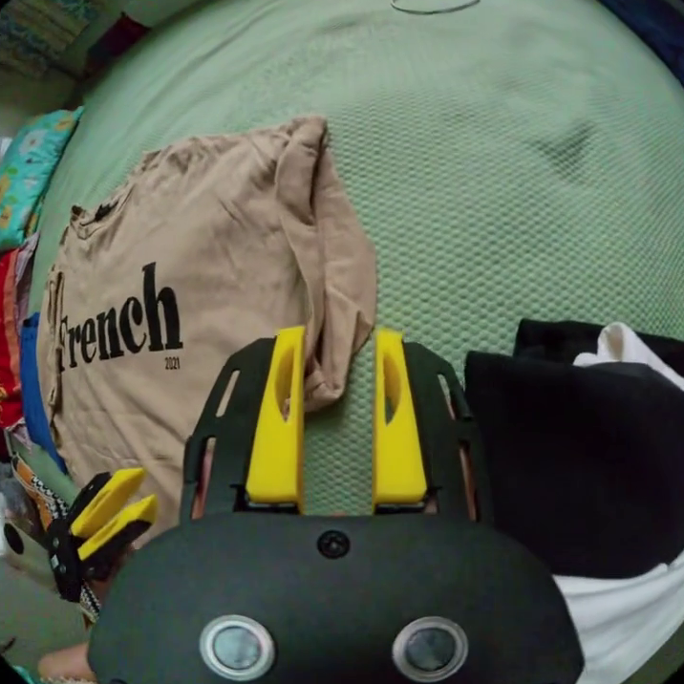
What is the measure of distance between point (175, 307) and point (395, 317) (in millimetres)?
222

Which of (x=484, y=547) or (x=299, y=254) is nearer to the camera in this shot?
(x=484, y=547)

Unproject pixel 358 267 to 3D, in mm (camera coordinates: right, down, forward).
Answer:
(13, -57, 196)

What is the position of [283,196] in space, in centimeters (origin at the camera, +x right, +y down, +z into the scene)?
(-5.2, -12.8, 21.1)

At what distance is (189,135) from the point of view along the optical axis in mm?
267

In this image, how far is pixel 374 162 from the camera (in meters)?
0.199

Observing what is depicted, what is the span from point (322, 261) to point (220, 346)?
0.398 feet

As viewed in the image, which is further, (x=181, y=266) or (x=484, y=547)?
(x=181, y=266)

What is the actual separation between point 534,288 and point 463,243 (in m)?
0.064

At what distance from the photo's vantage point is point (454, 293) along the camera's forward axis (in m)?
0.180

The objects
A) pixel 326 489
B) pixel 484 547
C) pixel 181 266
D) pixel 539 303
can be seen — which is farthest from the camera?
pixel 181 266

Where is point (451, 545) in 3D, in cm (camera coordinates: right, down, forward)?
(2.3, 4.2, 4.3)

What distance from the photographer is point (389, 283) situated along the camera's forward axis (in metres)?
0.193

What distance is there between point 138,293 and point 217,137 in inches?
8.37

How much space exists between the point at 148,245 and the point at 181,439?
229 mm

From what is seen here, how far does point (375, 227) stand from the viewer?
19.7cm

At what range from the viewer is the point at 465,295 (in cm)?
17.8

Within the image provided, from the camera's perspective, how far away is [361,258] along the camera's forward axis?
0.196 m

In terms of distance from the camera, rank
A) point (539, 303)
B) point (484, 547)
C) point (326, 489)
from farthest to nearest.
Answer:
point (326, 489) → point (539, 303) → point (484, 547)

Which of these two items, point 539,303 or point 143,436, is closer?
point 539,303

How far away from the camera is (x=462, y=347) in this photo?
0.582 ft

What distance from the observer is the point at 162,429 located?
0.839 ft

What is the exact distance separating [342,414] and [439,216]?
0.170 metres
